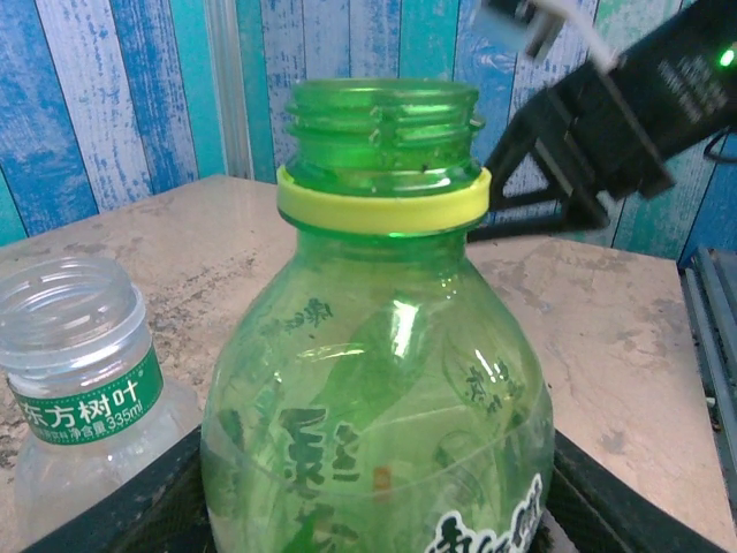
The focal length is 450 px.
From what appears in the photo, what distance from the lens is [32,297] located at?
0.133 meters

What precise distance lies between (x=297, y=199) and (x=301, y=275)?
0.014 metres

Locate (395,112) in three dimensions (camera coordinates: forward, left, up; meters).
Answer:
(0.061, -0.003, 0.023)

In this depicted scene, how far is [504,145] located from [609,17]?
43.2 centimetres

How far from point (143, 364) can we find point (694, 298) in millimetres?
538

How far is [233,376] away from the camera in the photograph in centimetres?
7.5

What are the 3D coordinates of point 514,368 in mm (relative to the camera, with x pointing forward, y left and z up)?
(75, -24, -15)

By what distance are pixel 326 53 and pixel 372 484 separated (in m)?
0.724

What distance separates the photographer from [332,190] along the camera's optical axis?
0.065 metres

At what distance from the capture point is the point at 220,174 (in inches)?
31.09

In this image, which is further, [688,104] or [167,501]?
[688,104]

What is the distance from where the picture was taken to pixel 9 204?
532 mm

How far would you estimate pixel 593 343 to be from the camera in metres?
0.375

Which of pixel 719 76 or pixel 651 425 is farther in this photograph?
pixel 651 425

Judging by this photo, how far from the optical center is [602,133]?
0.611 ft

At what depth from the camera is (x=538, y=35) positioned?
8.30 inches

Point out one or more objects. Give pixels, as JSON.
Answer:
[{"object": "clear bottle", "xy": [75, 392]}]

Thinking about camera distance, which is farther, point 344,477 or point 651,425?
point 651,425
